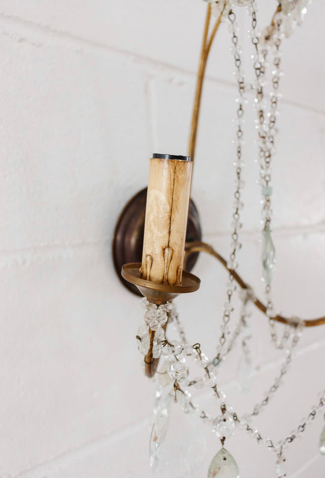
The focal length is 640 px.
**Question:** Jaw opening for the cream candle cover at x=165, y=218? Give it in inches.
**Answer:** I'd put it at 1.1in.

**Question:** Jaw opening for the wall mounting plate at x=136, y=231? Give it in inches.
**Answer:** I'd put it at 3.3in.

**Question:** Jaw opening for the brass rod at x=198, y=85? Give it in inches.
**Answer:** I'd put it at 0.2in.

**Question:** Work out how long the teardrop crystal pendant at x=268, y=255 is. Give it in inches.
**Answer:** It measures roughly 2.0in.

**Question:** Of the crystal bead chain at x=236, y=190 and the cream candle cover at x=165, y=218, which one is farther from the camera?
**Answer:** The crystal bead chain.

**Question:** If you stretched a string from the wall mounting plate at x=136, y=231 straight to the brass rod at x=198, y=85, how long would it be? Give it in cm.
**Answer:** About 13.9cm apart.

